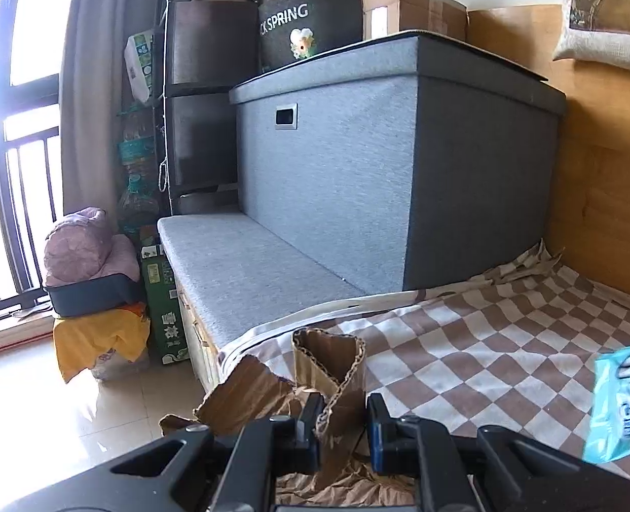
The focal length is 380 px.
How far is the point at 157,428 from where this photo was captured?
961mm

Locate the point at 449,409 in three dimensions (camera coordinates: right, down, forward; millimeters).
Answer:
(121, 136, 304)

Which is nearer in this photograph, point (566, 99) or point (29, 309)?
point (566, 99)

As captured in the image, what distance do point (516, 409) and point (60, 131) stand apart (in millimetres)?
1688

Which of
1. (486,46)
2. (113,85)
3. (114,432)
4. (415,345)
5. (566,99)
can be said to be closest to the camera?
(415,345)

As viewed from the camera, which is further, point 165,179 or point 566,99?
point 165,179

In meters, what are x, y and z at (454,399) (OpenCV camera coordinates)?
(0.130, 0.132, 0.317)

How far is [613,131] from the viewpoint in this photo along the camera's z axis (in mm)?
468

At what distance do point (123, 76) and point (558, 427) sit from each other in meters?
1.672

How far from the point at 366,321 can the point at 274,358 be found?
123mm

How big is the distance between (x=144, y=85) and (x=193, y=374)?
3.580 ft

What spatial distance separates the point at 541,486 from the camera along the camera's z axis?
0.175 ft

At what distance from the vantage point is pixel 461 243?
502 mm

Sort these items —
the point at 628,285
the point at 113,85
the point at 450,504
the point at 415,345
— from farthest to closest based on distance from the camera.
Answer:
the point at 113,85 → the point at 628,285 → the point at 415,345 → the point at 450,504

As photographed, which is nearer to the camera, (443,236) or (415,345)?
(415,345)

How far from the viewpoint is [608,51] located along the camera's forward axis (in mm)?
379

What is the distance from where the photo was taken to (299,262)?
0.677m

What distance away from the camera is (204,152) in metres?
1.033

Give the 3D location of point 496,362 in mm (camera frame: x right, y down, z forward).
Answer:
(199, 113, 368)

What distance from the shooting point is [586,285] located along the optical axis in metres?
0.539

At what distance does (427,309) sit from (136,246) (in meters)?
1.210

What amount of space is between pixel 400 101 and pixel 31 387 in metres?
1.537

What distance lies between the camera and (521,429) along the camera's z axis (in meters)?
0.273
